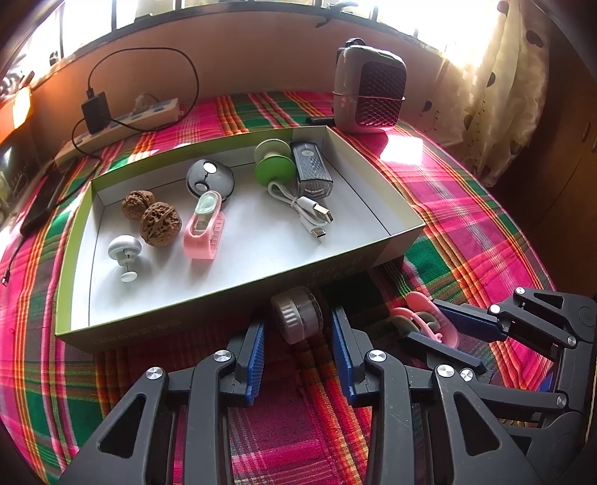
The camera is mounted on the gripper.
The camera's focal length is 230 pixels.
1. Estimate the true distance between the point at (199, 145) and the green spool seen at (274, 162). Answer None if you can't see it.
Around 72 mm.
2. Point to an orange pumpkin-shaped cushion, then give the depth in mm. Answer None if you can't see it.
None
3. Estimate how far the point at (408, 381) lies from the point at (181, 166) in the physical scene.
Around 220 mm.
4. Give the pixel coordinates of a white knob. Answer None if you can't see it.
(125, 252)
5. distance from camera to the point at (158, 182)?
Around 177 mm.
